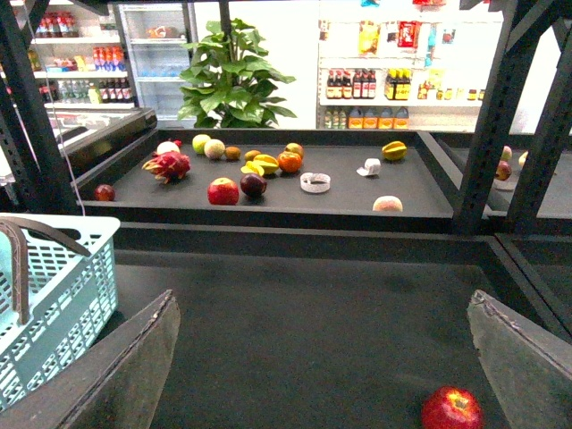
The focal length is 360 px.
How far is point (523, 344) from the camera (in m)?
0.08
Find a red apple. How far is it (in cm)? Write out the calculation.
Pixel: (450, 408)
Edges: (422, 407), (480, 407)
Span in the image = 480 - 422 = 58 px
Real span ~ 7.1 cm
Depth = focal length * real span / span in the image = 360 * 7.1 / 58 = 44.1 cm
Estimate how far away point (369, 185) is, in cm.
115.0
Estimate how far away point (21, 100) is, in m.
0.78
